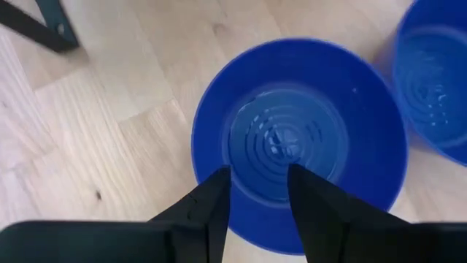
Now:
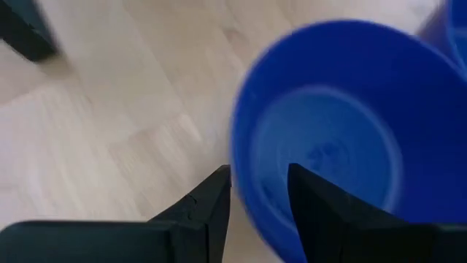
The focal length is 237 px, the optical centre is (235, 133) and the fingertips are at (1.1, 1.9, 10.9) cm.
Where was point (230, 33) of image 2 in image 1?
[217, 27]
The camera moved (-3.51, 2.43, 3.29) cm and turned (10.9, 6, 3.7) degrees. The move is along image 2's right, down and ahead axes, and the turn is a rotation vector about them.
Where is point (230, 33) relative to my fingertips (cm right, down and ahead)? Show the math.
Match in image 1: (217, 27)
Lens distortion: small
With the camera's turn undone = (217, 27) rotated by (-10.9, -6, -3.7) degrees = (189, 78)
Shift in y = 78 - 33 = 45 px
Pixels from centre = 78 - 133 = -55 px
Depth = (focal length * move down - pixels from centre * move ahead) / shift = (237 * 2.43 - (-55) * 3.29) / 45 = (575.91 - (-180.95)) / 45 = 756.86 / 45 = 16.8 cm
Right of the camera = (x - centre x) * depth / focal length = (230 - 235) * 16.8 / 237 = -0.4 cm
Down from the camera = (y - centre y) * depth / focal length = (33 - 133) * 16.8 / 237 = -7.1 cm
Offset = (right, down, depth) - fingertips = (-0.4, -7.1, 16.8) - (1.1, 1.9, 10.9) = (-1.5, -9.0, 5.9) cm
If I closed now, would that point be between the fingertips? no
